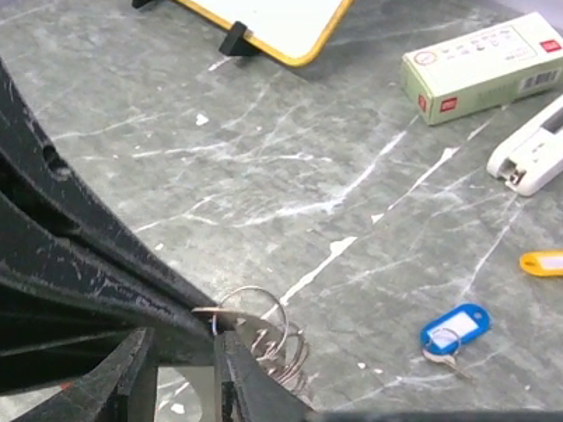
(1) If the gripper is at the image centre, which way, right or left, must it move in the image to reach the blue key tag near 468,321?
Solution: Right
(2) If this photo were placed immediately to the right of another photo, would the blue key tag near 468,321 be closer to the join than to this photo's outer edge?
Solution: No
